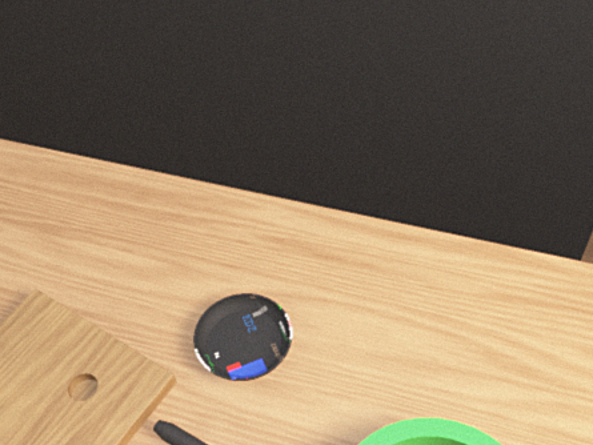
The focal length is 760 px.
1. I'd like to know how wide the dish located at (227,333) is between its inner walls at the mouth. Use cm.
5.2
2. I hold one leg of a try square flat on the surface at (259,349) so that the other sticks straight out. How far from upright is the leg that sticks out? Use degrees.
0
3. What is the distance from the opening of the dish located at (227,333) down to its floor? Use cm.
0.8
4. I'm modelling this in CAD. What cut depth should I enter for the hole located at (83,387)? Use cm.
0.7
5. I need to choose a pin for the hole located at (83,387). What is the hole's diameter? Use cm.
1.6
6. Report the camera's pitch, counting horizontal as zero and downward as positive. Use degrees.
51
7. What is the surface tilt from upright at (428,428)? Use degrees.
90
